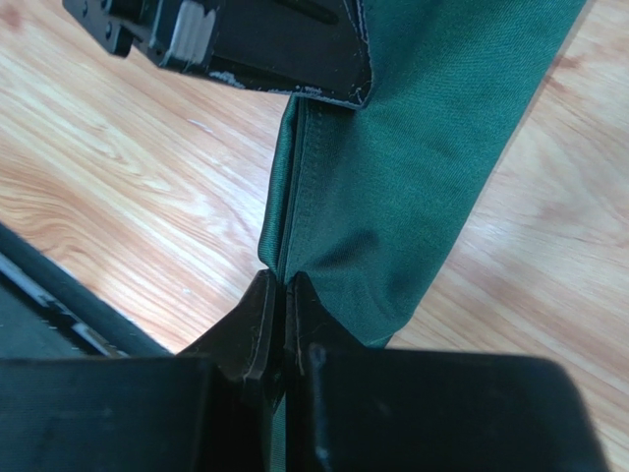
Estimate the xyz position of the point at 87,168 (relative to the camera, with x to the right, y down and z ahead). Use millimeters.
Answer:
(-125, -37, 222)

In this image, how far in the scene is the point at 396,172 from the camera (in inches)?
6.76

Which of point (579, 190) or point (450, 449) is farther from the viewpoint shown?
point (579, 190)

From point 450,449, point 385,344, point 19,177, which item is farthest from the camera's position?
point 19,177

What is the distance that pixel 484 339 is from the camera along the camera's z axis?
0.602ft

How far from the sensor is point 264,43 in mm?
115

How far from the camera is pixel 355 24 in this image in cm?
13.5

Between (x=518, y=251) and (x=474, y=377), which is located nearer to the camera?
(x=474, y=377)

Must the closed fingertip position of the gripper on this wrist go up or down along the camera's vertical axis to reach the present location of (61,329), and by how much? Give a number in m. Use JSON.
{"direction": "down", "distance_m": 0.042}

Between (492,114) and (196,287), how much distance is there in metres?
0.16

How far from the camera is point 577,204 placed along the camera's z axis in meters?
0.17

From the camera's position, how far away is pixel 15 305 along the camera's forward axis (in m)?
0.26

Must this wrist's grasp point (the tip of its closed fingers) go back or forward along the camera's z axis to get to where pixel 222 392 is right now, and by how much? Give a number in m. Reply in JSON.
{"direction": "back", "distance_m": 0.106}

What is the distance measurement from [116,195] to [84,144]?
0.03m

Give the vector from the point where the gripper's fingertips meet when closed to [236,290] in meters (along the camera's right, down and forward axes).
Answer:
(-0.027, 0.011, 0.062)

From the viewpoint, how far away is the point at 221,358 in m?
0.08

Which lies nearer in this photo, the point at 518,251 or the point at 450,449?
the point at 450,449

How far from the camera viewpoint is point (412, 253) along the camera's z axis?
179mm

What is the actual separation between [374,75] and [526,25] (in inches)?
2.12

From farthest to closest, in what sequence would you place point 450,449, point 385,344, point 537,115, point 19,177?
point 19,177
point 385,344
point 537,115
point 450,449

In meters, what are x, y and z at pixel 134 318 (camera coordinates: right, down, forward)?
(-0.103, 0.047, 0.233)

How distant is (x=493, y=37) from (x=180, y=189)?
5.90 inches

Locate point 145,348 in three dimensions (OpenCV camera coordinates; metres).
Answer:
(-0.099, 0.066, 0.240)

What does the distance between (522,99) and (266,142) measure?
0.10 m

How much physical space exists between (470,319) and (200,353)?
0.448ft

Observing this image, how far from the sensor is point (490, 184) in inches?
6.73

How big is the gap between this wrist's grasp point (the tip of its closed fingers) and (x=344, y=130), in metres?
0.07
